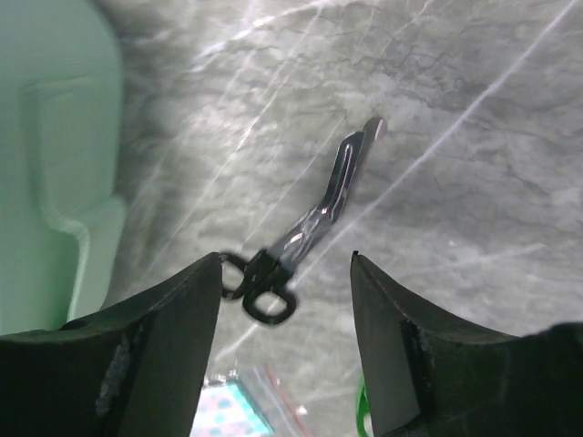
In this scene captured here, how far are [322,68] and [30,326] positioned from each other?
0.580 ft

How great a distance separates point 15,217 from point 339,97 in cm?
13.9

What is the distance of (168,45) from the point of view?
165 mm

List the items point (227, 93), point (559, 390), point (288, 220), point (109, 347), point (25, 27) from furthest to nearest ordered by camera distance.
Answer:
point (288, 220) > point (227, 93) > point (25, 27) > point (109, 347) > point (559, 390)

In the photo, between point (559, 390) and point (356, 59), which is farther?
point (356, 59)

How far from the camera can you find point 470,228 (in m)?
0.190

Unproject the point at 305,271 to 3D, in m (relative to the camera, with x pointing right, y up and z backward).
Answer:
(0.004, -0.033, -0.217)

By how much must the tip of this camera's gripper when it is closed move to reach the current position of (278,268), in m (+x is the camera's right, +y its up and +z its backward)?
(-0.007, -0.013, -0.068)

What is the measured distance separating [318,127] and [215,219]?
0.080 meters

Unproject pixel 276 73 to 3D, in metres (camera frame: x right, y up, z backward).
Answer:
(-0.010, 0.066, -0.165)

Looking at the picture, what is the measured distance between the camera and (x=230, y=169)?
191 millimetres

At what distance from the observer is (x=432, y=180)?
0.181 m

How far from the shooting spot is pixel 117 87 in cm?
16.8

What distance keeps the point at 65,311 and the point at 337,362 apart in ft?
0.560

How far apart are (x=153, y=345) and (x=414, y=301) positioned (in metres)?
0.064

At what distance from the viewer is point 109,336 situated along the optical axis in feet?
0.211

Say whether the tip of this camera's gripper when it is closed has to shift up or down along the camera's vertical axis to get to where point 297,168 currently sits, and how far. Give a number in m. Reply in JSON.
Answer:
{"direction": "up", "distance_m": 0.043}

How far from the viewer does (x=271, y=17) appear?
0.508 feet

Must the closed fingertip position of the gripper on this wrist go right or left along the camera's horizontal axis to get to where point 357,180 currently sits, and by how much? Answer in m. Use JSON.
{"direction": "right", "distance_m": 0.036}

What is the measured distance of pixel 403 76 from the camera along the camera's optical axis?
15.9cm

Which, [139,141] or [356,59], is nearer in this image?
[356,59]

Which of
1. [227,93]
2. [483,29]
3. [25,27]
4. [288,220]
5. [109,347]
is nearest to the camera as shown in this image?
[109,347]

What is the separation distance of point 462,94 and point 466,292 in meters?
0.115

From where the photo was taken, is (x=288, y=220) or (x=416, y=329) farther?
(x=288, y=220)

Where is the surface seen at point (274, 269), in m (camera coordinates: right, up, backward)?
(-0.014, -0.032, -0.218)

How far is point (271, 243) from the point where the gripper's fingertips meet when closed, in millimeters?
62

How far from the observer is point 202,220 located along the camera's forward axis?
0.208 metres
